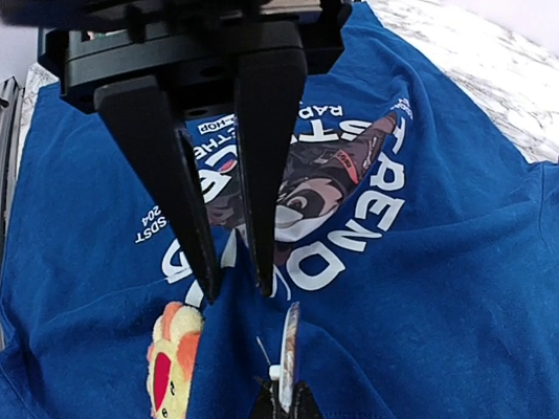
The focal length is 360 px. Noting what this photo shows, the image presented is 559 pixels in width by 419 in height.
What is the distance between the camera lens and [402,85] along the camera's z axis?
0.298 meters

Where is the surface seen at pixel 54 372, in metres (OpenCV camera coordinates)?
(-0.125, 0.090, 0.157)

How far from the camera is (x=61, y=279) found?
19.9 centimetres

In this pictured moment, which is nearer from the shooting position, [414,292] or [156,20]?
[156,20]

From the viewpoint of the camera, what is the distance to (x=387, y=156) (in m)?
0.249

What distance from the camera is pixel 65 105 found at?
13.66 inches

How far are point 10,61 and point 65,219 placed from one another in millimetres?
509

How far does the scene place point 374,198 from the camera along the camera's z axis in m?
0.226

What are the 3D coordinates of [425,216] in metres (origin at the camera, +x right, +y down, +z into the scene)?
(0.092, 0.004, 0.213)

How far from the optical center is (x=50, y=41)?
0.086m

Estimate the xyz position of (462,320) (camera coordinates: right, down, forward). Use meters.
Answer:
(0.097, 0.058, 0.167)

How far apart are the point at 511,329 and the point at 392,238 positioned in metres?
0.087

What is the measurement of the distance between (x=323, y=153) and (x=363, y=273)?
103 millimetres

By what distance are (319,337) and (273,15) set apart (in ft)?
0.422

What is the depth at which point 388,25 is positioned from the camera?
0.438 meters

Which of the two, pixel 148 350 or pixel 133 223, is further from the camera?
pixel 133 223

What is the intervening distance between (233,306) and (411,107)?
0.791ft

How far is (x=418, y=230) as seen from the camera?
199 millimetres

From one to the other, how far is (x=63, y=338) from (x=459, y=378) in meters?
0.209

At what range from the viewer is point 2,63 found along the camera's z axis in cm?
48.2

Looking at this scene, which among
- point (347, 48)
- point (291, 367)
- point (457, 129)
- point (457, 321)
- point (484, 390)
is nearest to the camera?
point (291, 367)

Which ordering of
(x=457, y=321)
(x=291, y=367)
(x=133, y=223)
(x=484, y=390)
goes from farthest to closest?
(x=133, y=223), (x=457, y=321), (x=484, y=390), (x=291, y=367)

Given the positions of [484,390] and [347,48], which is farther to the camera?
[347,48]
